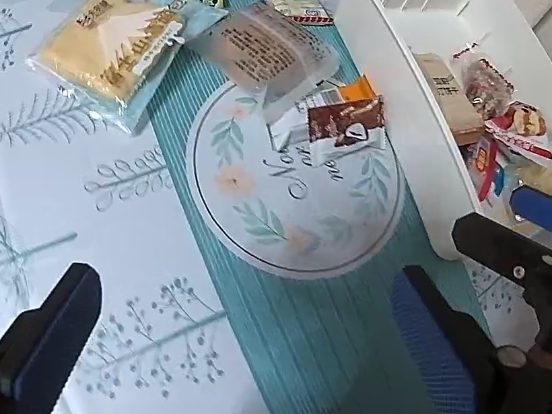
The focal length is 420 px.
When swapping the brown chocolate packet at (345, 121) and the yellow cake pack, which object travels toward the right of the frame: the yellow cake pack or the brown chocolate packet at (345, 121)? The yellow cake pack
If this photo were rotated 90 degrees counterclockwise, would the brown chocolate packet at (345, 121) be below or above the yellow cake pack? Above
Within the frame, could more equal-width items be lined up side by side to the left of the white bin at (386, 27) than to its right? Yes
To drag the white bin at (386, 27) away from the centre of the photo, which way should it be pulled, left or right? Right
